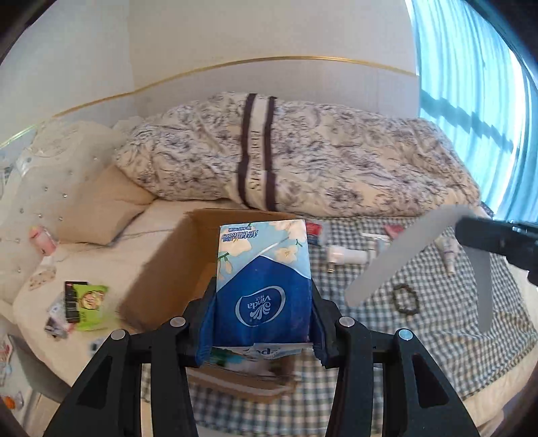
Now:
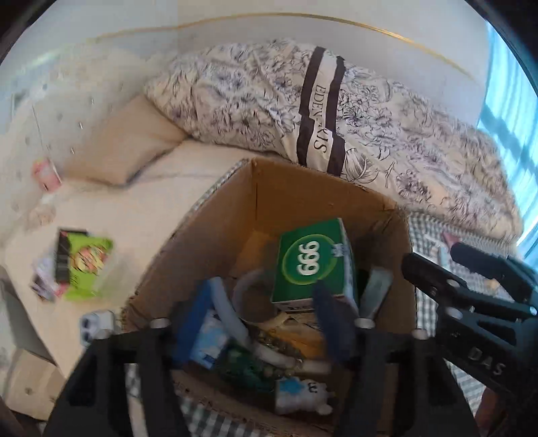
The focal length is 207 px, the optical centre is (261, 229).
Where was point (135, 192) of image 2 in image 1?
[120, 249]
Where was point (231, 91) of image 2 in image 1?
[182, 154]
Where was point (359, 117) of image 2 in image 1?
[292, 149]
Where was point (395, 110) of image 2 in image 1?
[325, 131]
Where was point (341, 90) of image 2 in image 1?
[273, 129]
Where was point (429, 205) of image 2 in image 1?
[362, 207]
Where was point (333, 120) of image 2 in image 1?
[269, 158]
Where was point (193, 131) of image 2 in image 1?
[158, 192]
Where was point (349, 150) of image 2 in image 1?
[279, 182]
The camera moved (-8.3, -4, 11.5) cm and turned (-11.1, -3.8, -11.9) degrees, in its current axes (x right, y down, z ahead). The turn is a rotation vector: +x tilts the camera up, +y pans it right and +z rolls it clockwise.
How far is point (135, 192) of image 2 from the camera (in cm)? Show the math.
Match in image 1: (120, 249)
Lens distortion: too large to triangulate
Depth by eye: about 46.4 cm
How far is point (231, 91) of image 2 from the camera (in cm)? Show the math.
Match in image 1: (182, 154)
Lens distortion: too large to triangulate
Depth by eye: about 52.1 cm
